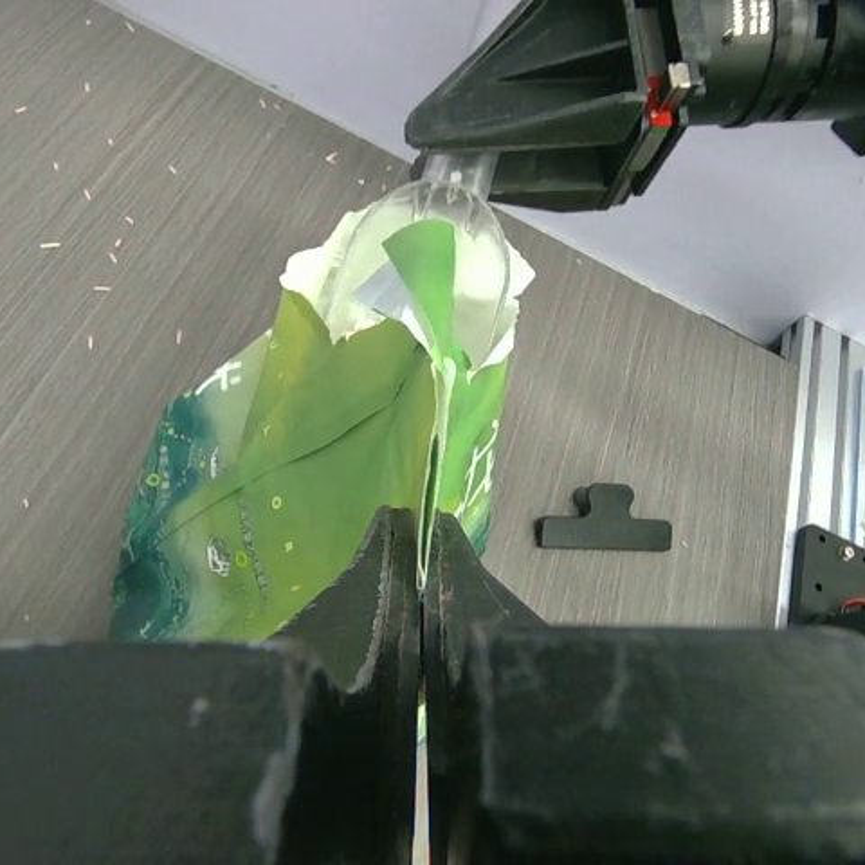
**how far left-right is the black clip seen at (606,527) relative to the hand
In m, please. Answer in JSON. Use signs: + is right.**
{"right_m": 0.12}

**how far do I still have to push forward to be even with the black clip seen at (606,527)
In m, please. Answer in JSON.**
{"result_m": 0.18}

